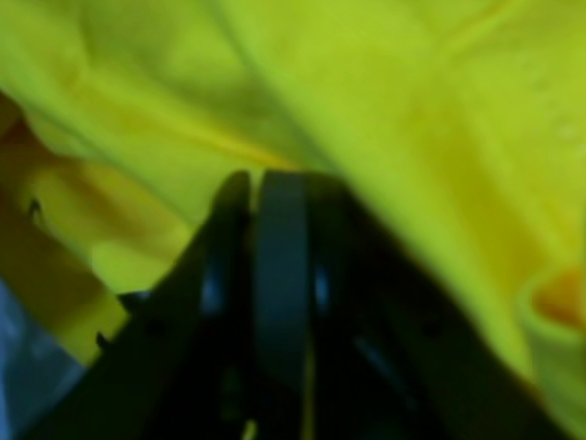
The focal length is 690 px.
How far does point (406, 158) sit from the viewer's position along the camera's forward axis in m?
0.093

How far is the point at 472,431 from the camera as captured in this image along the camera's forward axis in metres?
0.066

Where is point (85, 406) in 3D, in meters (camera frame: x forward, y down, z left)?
(0.070, 0.019, 0.021)

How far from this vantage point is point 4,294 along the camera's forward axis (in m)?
0.265

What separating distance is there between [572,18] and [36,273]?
0.184 meters

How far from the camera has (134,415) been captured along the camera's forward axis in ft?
0.224

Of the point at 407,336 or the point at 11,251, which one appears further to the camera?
the point at 11,251

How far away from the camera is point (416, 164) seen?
0.304 feet

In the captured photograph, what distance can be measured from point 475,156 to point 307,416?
0.042 m

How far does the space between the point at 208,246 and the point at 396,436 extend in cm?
3.6

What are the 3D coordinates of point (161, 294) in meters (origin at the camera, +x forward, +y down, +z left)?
(0.088, 0.010, 0.017)

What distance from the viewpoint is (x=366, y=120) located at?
96 millimetres

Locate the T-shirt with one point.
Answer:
[492,48]

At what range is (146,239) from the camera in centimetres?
15.9

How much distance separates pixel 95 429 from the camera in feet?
0.219

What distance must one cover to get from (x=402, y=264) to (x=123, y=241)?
87mm

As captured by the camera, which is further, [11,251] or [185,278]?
[11,251]
